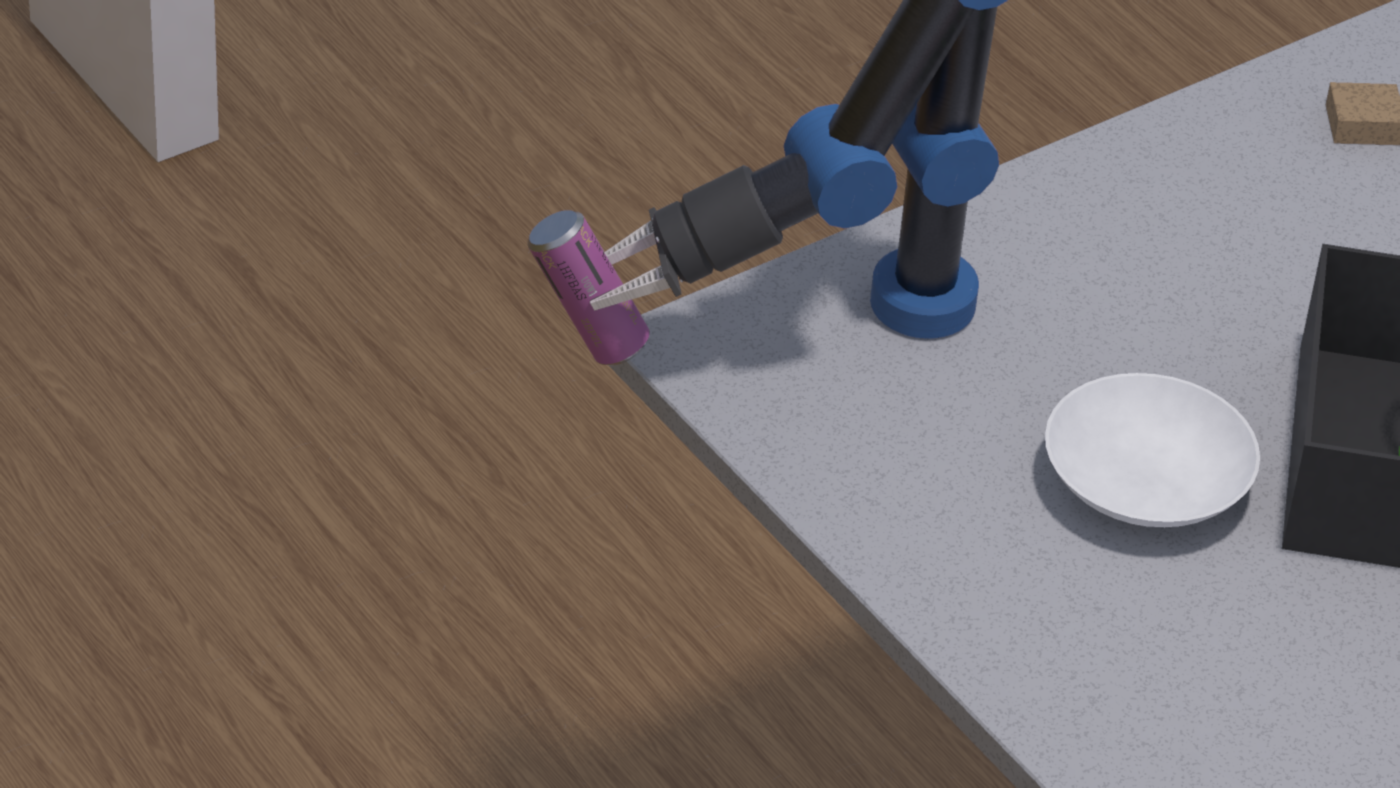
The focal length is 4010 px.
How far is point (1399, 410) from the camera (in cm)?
348.2
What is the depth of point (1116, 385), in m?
3.437
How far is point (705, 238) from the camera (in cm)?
333.8
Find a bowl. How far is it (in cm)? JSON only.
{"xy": [1152, 449], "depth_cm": 342.6}
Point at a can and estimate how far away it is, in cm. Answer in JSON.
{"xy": [585, 282], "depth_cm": 335.5}
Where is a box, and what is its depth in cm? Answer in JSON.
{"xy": [1364, 113], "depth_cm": 374.4}
